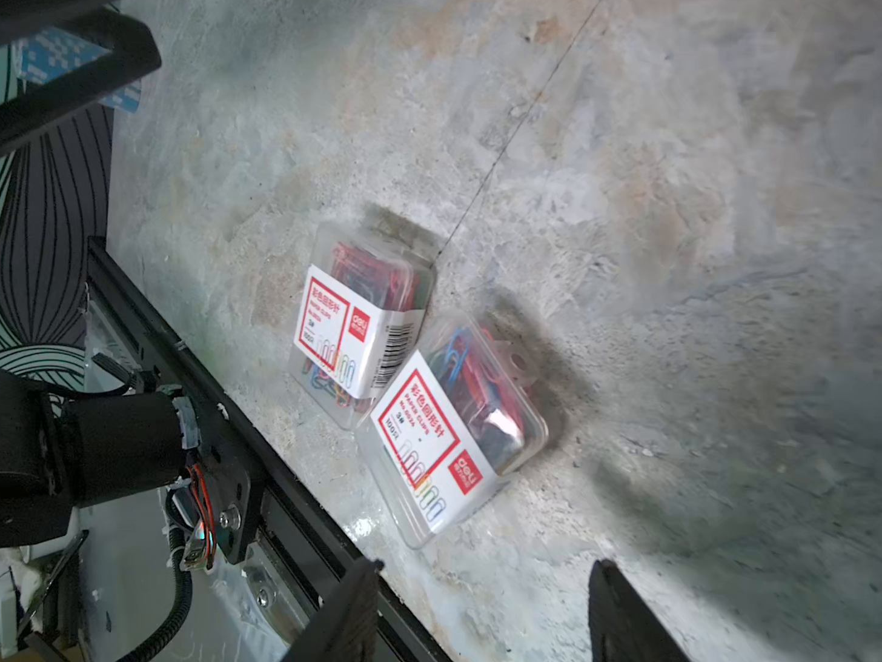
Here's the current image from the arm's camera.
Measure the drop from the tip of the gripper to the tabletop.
5.4 cm
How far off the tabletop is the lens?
12.9 cm
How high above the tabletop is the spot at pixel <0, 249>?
5.8 cm
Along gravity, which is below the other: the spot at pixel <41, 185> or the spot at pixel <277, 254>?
The spot at pixel <277, 254>
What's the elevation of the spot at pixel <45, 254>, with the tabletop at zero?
2.9 cm
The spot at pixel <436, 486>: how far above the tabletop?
2.5 cm
